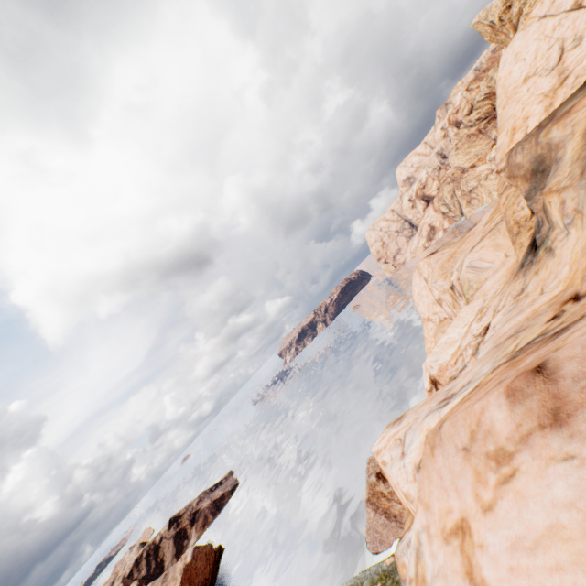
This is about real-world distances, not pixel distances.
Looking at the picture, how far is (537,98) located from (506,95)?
2722 mm

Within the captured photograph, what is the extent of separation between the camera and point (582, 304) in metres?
5.71

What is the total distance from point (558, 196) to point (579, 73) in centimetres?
1343

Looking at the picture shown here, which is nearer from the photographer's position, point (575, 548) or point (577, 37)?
point (575, 548)

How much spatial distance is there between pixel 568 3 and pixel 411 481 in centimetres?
2754

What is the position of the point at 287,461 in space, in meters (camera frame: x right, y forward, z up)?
(-1.32, 76.94, -44.12)

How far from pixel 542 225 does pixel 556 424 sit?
41.7 feet

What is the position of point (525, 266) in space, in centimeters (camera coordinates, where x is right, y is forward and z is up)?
(981, 1238, 110)

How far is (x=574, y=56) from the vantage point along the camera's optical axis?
55.0 feet

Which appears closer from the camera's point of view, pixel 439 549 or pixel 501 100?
pixel 439 549

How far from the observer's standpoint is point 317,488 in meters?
54.9

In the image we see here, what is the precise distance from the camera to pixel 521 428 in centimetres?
330

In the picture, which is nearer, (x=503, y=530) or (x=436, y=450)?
(x=503, y=530)

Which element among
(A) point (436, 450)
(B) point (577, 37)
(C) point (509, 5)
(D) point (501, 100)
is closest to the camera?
(A) point (436, 450)

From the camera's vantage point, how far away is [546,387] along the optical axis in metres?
3.22

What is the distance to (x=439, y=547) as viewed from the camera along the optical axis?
3711mm

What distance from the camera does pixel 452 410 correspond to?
5.04 metres

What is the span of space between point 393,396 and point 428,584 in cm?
6016

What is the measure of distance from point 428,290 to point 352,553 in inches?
1336

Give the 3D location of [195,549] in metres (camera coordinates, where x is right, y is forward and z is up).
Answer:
(-19.81, 59.53, -52.18)

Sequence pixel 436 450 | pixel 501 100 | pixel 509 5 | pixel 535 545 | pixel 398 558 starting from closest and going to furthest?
pixel 535 545 → pixel 436 450 → pixel 398 558 → pixel 501 100 → pixel 509 5

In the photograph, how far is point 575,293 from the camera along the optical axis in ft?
24.5

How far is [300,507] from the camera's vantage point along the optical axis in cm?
5434
